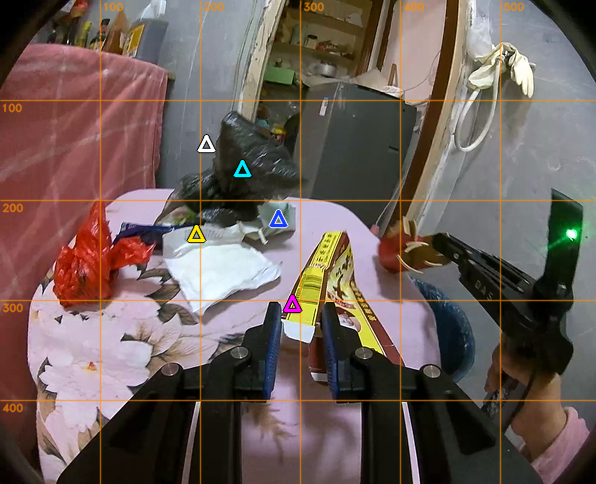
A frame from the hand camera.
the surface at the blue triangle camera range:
25.1 centimeters.
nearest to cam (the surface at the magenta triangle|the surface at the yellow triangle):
The surface at the magenta triangle.
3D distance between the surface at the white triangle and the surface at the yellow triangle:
49.4 centimeters.
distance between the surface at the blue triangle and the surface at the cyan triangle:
7.7 centimeters.
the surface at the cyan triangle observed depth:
19.1 centimeters.
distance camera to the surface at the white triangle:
56.1 centimeters.
